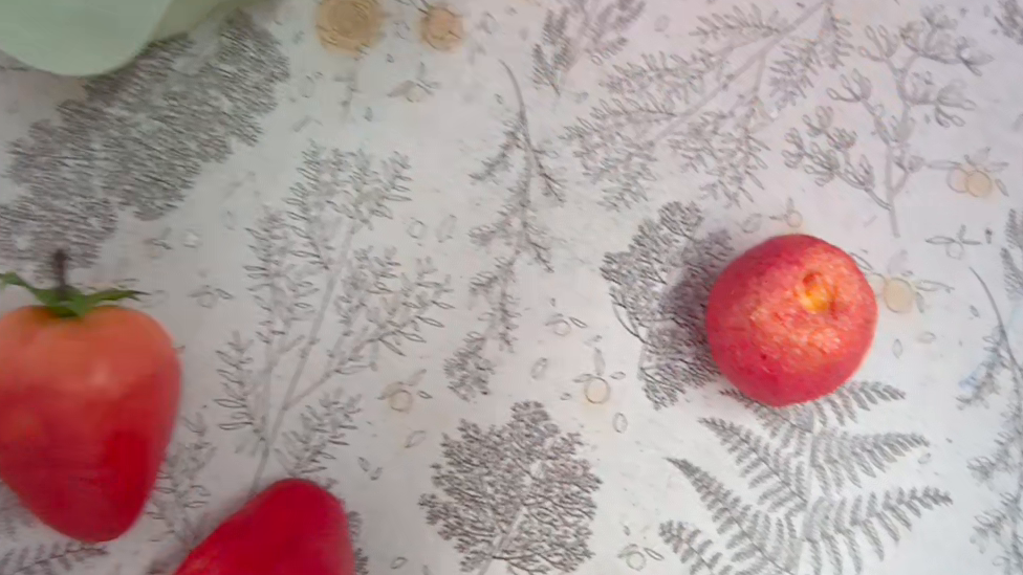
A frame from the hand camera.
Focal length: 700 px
To look directly at the round red-yellow apple, should a person facing the camera head-on turn left or right? Answer in JSON.
Answer:
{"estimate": "left"}
If the round red-yellow apple gets towed away from the middle of the image, which side goes first, right or left? Answer in JSON.
Answer:
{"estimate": "right"}
